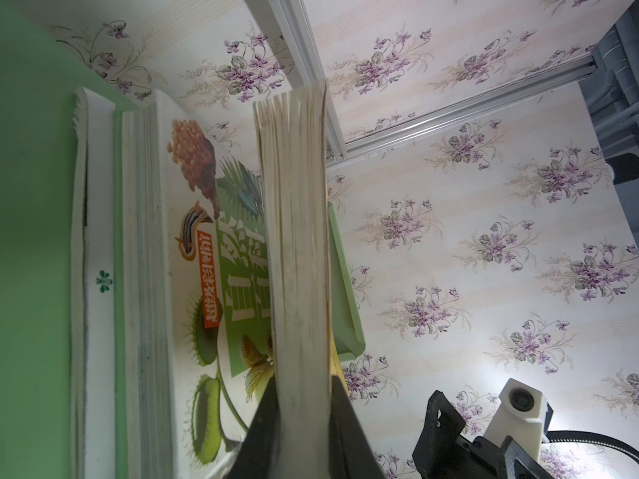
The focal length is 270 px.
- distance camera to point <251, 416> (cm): 14.5
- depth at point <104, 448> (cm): 10.1
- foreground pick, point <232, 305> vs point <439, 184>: point <232, 305>
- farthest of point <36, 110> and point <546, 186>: point <546, 186>
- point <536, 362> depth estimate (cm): 63.3
